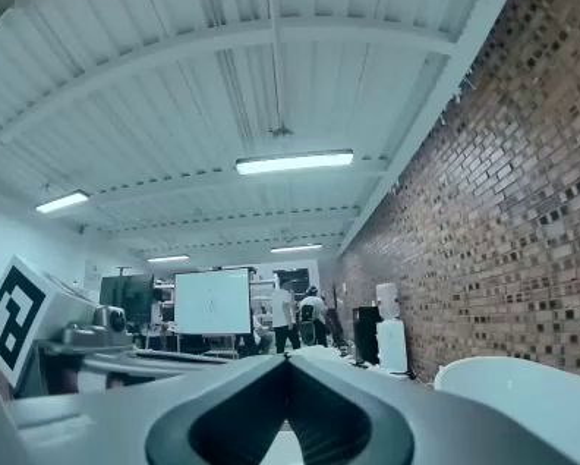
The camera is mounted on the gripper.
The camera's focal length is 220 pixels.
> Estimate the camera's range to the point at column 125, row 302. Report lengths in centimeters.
263.5 centimeters from the camera.
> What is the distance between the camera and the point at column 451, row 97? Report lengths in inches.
About 52.6 inches from the camera.
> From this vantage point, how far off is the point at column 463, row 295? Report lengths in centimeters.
I'd say 142.1 centimeters.
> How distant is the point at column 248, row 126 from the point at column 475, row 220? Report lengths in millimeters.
I'd say 2230 millimeters.
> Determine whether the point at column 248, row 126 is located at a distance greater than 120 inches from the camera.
No.
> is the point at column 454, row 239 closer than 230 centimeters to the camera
Yes.
